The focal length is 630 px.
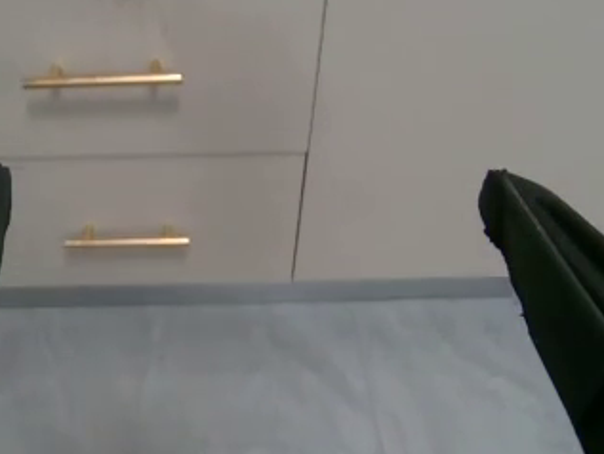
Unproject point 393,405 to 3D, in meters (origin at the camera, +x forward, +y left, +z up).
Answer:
(0.821, -0.111, -0.223)

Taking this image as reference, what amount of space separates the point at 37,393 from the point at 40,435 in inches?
2.32

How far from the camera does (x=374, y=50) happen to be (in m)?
0.618

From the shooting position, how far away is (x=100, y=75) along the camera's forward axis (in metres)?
0.589

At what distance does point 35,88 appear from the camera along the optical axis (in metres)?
0.579

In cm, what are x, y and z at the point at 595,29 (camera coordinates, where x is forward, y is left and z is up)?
(64.3, -28.0, 19.2)

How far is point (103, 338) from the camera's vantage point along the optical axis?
837 millimetres

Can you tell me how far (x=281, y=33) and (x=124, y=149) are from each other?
0.218 meters

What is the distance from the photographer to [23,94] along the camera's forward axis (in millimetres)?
594

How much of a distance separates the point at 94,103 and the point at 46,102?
0.160 feet

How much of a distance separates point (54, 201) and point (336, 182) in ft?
1.114

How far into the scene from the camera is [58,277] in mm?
844

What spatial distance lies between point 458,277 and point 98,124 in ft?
1.832

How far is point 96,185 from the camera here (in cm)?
70.9

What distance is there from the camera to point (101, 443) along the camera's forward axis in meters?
0.742

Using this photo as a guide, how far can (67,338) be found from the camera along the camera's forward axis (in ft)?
2.730

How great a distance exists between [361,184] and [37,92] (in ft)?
1.259

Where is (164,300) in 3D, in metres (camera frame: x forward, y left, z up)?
(0.883, 0.198, -0.105)
